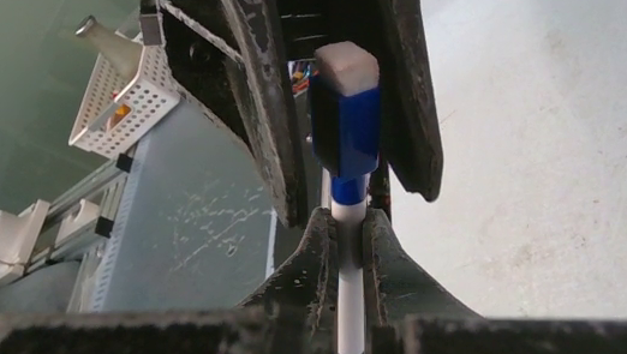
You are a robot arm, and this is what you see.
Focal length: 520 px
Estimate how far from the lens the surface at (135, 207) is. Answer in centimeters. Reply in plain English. From where the picture was taken, the surface at (135, 207) is about 81 cm away.
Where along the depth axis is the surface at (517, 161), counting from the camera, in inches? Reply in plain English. The depth of the surface at (517, 161) is 15 in.
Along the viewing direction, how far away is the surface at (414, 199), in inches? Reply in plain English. Relative to the camera, the surface at (414, 199) sits at a depth of 17 in.
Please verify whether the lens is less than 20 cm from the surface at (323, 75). yes
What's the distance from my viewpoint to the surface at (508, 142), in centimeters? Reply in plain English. The distance from the camera to the surface at (508, 142) is 38 cm.
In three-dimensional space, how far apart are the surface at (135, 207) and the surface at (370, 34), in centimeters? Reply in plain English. The vector from the surface at (135, 207) to the surface at (370, 34) has a length of 74 cm.
